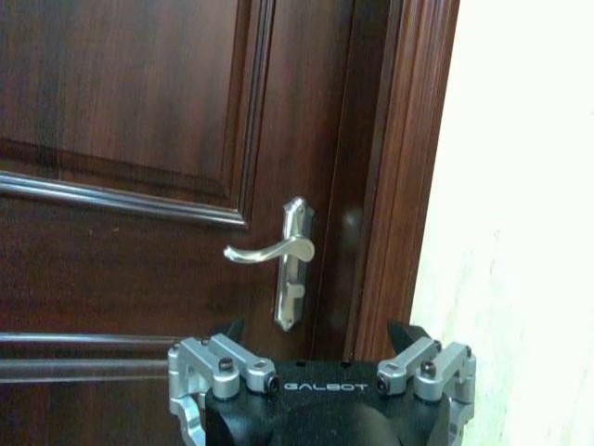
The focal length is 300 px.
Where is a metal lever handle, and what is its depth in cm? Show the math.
Position in the image: (298, 245)
Opposite edges: (224, 251), (313, 248)
Size in the image = sqrt((313 - 224)**2 + (251 - 248)**2) = 89 px
Physical size ~ 11.4 cm
Depth = focal length * physical size / size in the image = 300 * 11.4 / 89 = 38.4 cm
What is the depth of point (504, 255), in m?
0.436
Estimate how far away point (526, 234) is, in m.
0.446
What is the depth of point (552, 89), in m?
0.430
